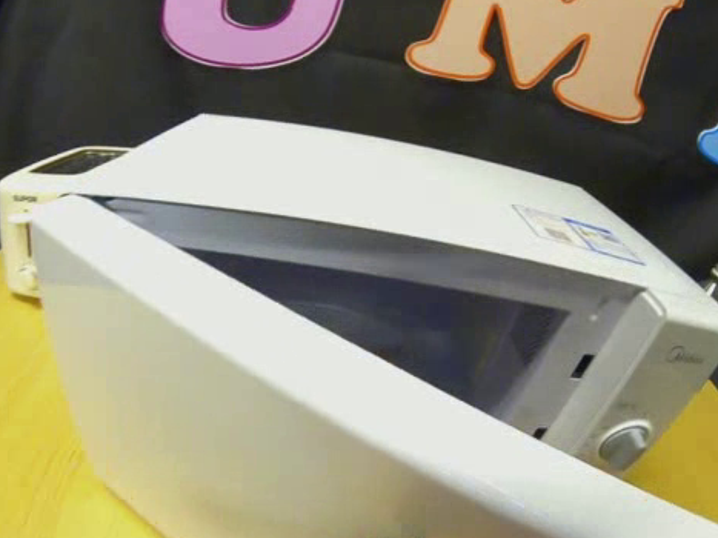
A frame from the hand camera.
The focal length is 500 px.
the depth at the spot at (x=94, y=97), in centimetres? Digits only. 63
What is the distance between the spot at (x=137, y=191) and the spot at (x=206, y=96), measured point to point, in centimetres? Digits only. 50
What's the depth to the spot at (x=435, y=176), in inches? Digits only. 14
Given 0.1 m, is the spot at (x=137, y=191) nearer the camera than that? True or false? false
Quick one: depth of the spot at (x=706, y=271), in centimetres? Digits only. 68
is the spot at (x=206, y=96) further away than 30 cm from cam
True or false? true
